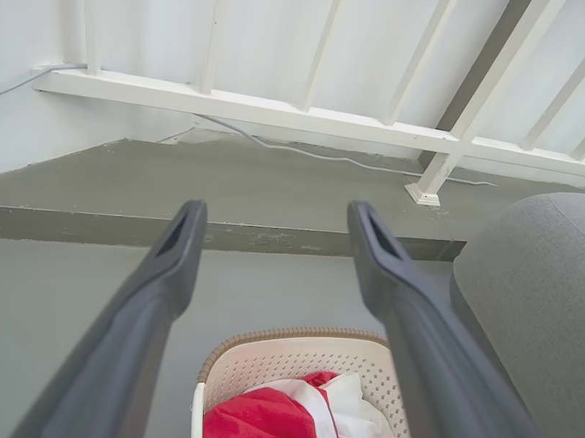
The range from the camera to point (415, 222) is 85.8 cm.
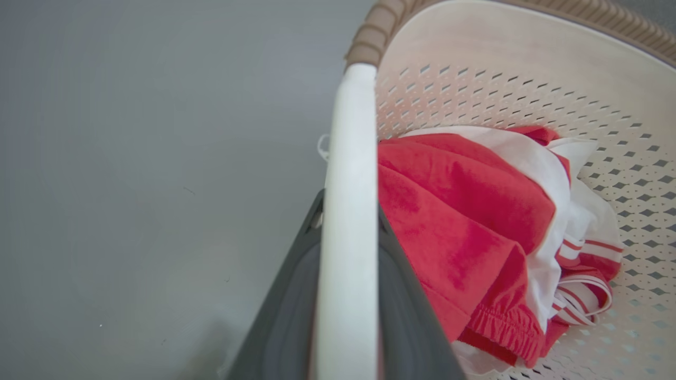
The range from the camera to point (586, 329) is 19.4 cm.
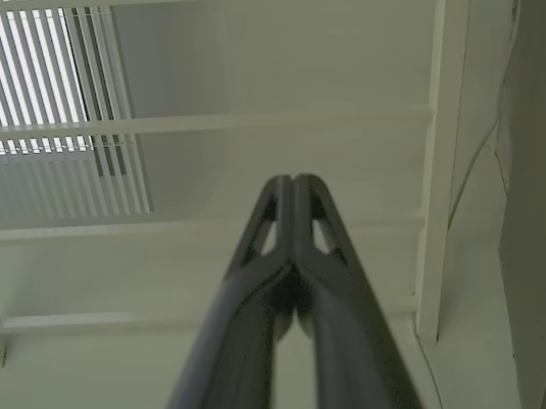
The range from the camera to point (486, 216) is 104.9 cm.
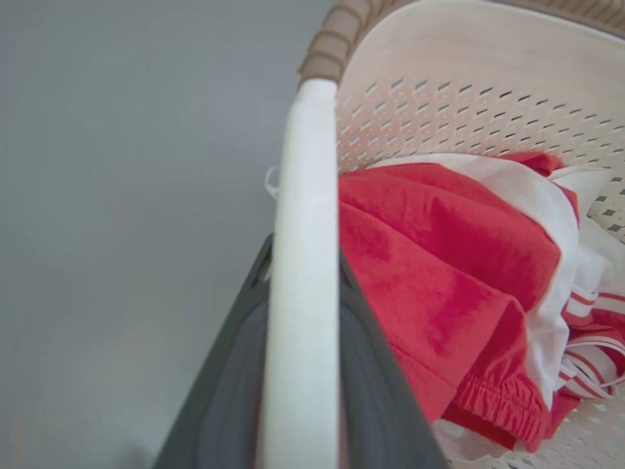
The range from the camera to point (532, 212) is 17.7 cm.
